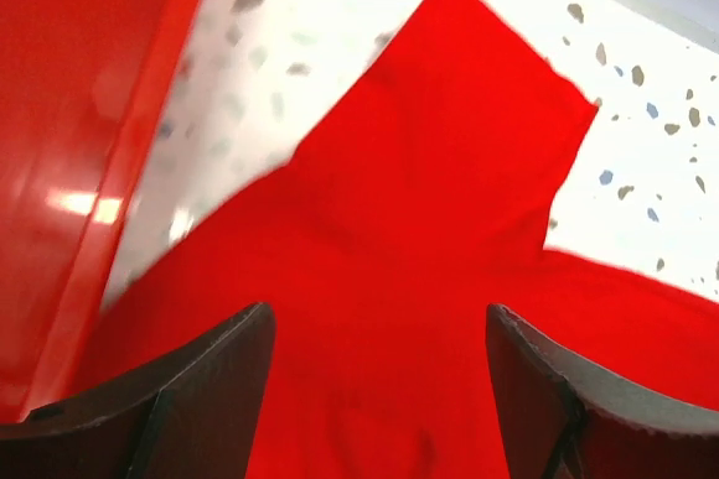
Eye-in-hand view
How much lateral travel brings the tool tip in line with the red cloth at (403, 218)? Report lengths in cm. 0.8 cm right
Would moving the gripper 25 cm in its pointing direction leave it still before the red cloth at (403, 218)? nope
